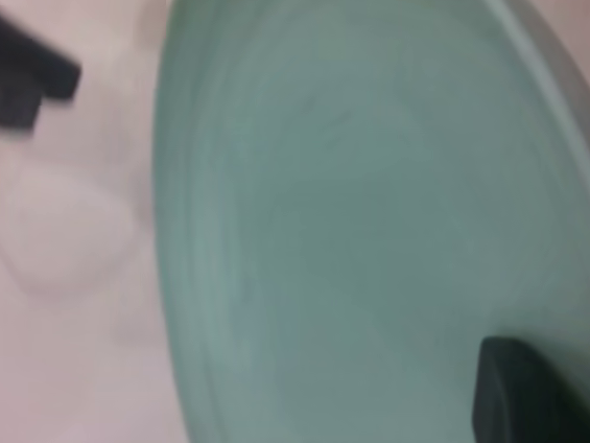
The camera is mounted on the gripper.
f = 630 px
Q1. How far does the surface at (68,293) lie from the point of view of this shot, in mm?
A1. approx. 394 mm

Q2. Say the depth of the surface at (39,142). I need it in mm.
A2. approx. 451 mm

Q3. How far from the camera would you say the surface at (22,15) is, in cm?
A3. approx. 50.6 cm

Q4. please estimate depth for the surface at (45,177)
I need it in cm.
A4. approx. 43.7 cm

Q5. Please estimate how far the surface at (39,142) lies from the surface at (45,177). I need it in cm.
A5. approx. 3.1 cm

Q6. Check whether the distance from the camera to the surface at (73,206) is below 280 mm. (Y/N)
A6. N

